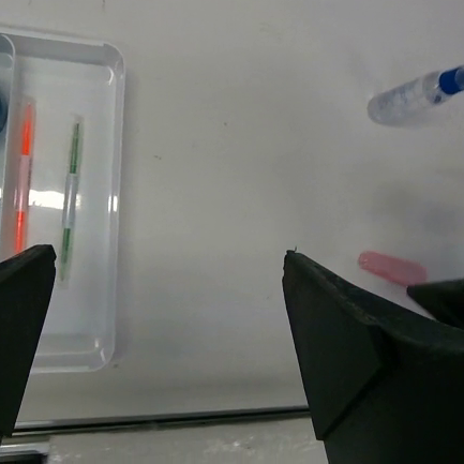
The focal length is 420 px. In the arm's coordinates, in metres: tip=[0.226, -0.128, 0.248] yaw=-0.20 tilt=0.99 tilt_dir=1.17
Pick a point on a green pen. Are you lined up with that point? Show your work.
Green pen: pixel (74, 158)
Spot straight below the gripper: (99, 248)
Error right in the picture ≈ -0.024 m
Error up in the picture ≈ 0.080 m
Picture right, in the arm's axes = (cos(yaw), sin(yaw)) = (cos(-0.20), sin(-0.20)) = (0.980, -0.199)
Picture up, in the arm's axes = (-sin(yaw), cos(yaw)) = (0.199, 0.980)
Move = error right * picture right + error up * picture up = -0.024 * (0.980, -0.199) + 0.080 * (0.199, 0.980) = (-0.008, 0.083) m
New position = tip + move = (0.226, -0.128) + (-0.008, 0.083) = (0.218, -0.045) m
Distance to move = sqrt((-0.008)^2 + 0.083^2) = 0.083 m
Lined up (within 0.02 m)? 0.083 >= 0.02, so no
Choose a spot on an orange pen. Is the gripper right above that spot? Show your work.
Orange pen: pixel (29, 110)
Spot straight below the gripper: (99, 248)
Error right in the picture ≈ -0.064 m
Error up in the picture ≈ 0.119 m
Picture right, in the arm's axes = (cos(yaw), sin(yaw)) = (cos(-0.20), sin(-0.20)) = (0.980, -0.199)
Picture up, in the arm's axes = (-sin(yaw), cos(yaw)) = (0.199, 0.980)
Move = error right * picture right + error up * picture up = -0.064 * (0.980, -0.199) + 0.119 * (0.199, 0.980) = (-0.039, 0.129) m
New position = tip + move = (0.226, -0.128) + (-0.039, 0.129) = (0.187, 0.001) m
Distance to move = sqrt((-0.039)^2 + 0.129^2) = 0.135 m
Lined up (within 0.02 m)? 0.135 >= 0.02, so no
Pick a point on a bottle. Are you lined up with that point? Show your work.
Bottle: pixel (393, 105)
Spot straight below the gripper: (99, 248)
Error right in the picture ≈ 0.291 m
Error up in the picture ≈ 0.149 m
Picture right, in the arm's axes = (cos(yaw), sin(yaw)) = (cos(-0.20), sin(-0.20)) = (0.980, -0.199)
Picture up, in the arm's axes = (-sin(yaw), cos(yaw)) = (0.199, 0.980)
Move = error right * picture right + error up * picture up = 0.291 * (0.980, -0.199) + 0.149 * (0.199, 0.980) = (0.315, 0.088) m
New position = tip + move = (0.226, -0.128) + (0.315, 0.088) = (0.541, -0.040) m
Distance to move = sqrt(0.315^2 + 0.088^2) = 0.327 m
Lined up (within 0.02 m)? 0.327 >= 0.02, so no
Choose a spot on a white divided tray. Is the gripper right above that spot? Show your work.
White divided tray: pixel (72, 77)
Spot straight below the gripper: (99, 248)
Error right in the picture ≈ -0.029 m
Error up in the picture ≈ 0.152 m
Picture right, in the arm's axes = (cos(yaw), sin(yaw)) = (cos(-0.20), sin(-0.20)) = (0.980, -0.199)
Picture up, in the arm's axes = (-sin(yaw), cos(yaw)) = (0.199, 0.980)
Move = error right * picture right + error up * picture up = -0.029 * (0.980, -0.199) + 0.152 * (0.199, 0.980) = (0.002, 0.155) m
New position = tip + move = (0.226, -0.128) + (0.002, 0.155) = (0.228, 0.027) m
Distance to move = sqrt(0.002^2 + 0.155^2) = 0.155 m
Lined up (within 0.02 m)? 0.155 >= 0.02, so no
